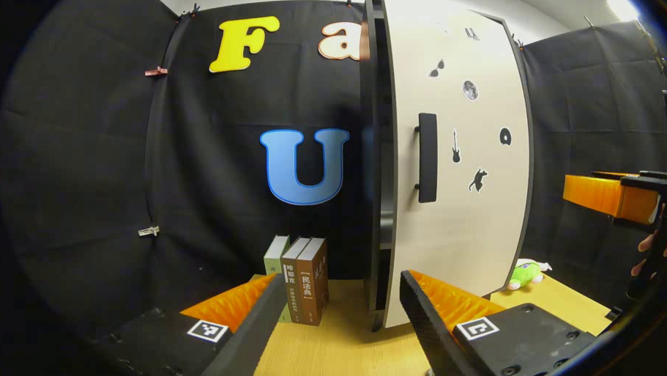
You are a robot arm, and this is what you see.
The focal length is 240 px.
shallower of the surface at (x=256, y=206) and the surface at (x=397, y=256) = The surface at (x=397, y=256)
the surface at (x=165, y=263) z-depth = 711mm
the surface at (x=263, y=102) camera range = 768mm
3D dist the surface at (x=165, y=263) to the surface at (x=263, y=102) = 818mm
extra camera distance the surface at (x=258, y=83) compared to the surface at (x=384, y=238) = 313mm
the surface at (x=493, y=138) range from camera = 356mm
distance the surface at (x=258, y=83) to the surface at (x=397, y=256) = 786mm
